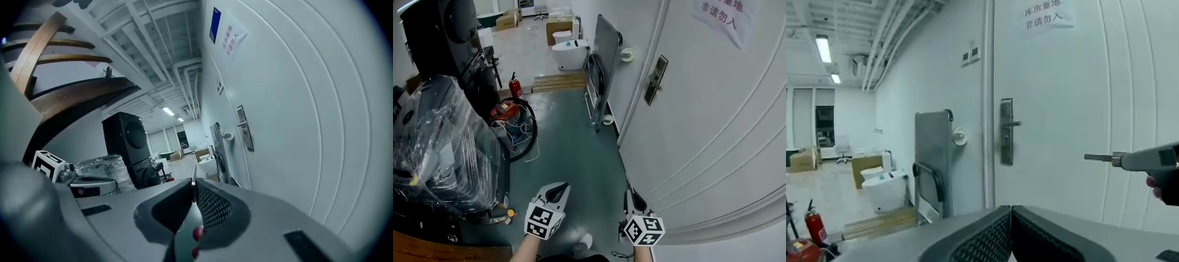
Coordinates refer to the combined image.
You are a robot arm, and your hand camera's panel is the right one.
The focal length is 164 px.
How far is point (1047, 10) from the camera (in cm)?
65.8
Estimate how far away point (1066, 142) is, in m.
0.64
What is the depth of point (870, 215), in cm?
174.7
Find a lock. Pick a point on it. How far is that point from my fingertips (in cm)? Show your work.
Where the fingertips would meet: pixel (1019, 200), depth ≈ 11.0 cm
Lock: pixel (1006, 131), depth ≈ 82.8 cm
Ahead = object depth - fingertip depth = 82.8 - 11.0 = 71.8 cm
Right of the fingertips ≈ -1.5 cm
Down from the fingertips ≈ -2.2 cm
Straight-line distance = √(ahead² + right² + down²) = √(71.8² + (-1.5)² + (-2.2)²) = 71.8 cm
